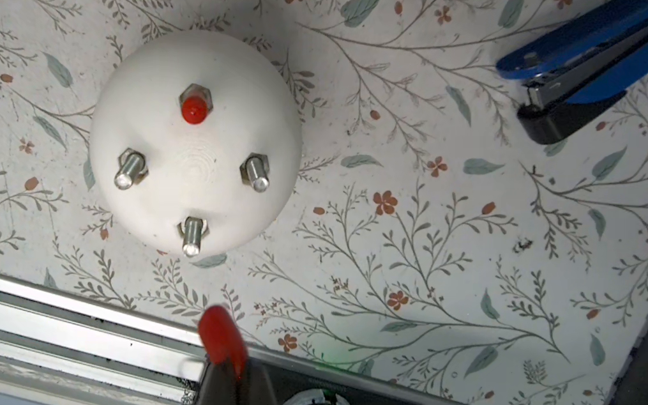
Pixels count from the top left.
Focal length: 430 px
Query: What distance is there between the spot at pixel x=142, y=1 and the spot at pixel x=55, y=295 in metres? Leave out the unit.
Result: 0.213
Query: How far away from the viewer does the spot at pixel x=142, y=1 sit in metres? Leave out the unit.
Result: 0.257
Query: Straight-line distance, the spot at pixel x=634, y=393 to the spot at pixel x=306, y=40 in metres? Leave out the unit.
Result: 0.438
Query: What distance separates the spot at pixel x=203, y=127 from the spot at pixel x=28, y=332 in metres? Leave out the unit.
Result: 0.248
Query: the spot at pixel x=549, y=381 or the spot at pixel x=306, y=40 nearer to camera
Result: spot at pixel x=306, y=40
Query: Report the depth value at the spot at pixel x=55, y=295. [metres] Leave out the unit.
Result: 0.302
